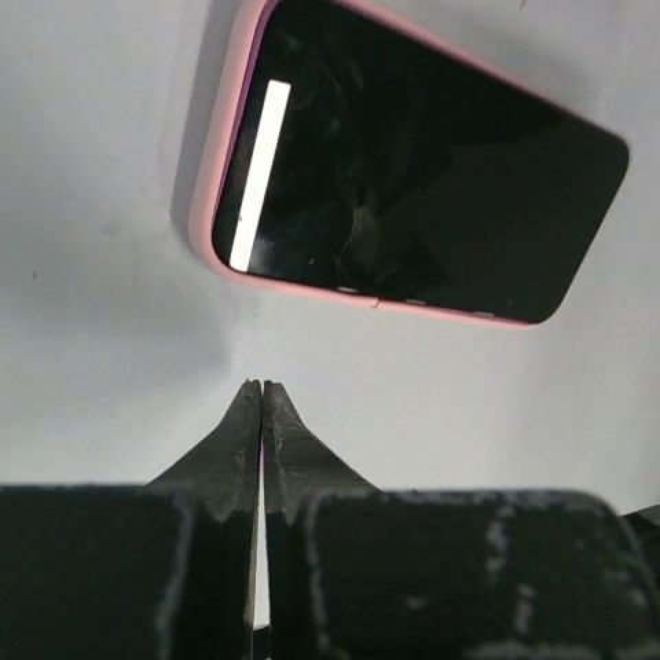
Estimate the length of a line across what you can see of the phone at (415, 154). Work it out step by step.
Actual span ≈ 7.5 cm
Edge pixels: (381, 305), (442, 42)
Span in pixels = sqrt((442 - 381)^2 + (305 - 42)^2) = 270 px
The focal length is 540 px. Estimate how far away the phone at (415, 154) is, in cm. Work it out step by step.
Depth = focal length * actual span / span in pixels = 540 * 7.5 / 270 = 15.0 cm
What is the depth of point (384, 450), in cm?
20.3
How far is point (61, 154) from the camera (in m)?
0.124
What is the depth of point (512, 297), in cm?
19.4
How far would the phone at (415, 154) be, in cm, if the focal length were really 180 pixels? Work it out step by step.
Depth = focal length * actual span / span in pixels = 180 * 7.5 / 270 = 5.0 cm
